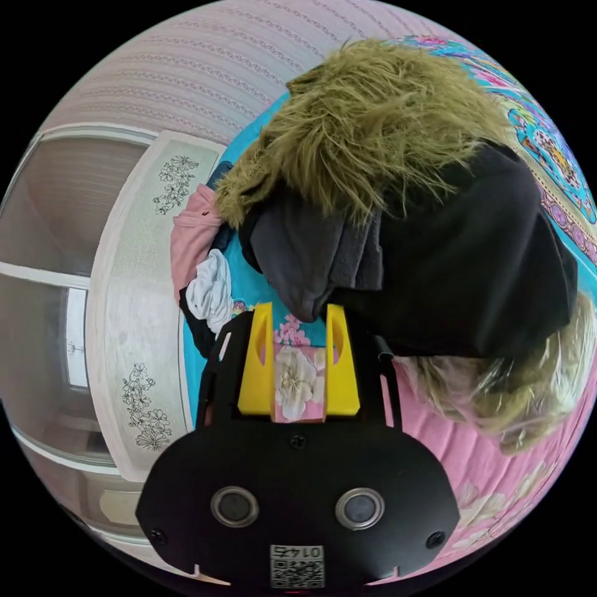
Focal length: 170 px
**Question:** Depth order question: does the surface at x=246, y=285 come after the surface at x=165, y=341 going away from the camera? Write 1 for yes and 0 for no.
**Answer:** 0

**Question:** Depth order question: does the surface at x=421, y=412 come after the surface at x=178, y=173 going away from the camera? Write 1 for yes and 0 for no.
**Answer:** 0

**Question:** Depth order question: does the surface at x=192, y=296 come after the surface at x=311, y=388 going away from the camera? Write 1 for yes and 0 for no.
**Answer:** 1

